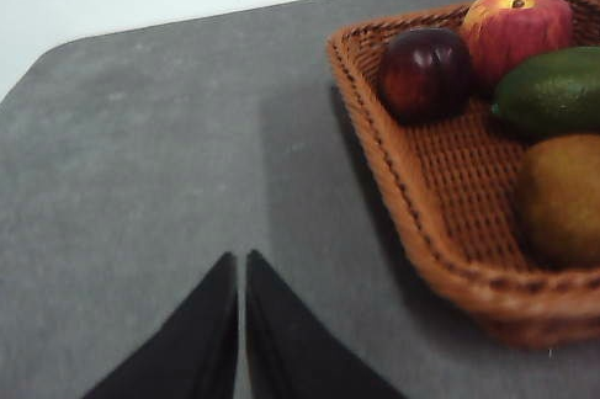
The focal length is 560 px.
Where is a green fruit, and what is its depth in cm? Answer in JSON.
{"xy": [563, 88], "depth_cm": 31.6}
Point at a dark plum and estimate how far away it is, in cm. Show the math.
Pixel: (424, 72)
Edges: (378, 86), (471, 62)
Apparent span = √((471 - 378)² + (86 - 62)²) = 96 px
True span ≈ 6.1 cm
Distance from the camera = focal length · true span / apparent span = 560 · 6.1 / 96 = 35.6 cm
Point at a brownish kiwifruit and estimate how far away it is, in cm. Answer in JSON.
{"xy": [574, 197], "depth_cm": 24.3}
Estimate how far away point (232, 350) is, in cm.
10.9
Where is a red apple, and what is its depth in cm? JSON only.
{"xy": [516, 30], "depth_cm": 35.7}
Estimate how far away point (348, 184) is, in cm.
36.2
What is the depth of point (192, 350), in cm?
8.3
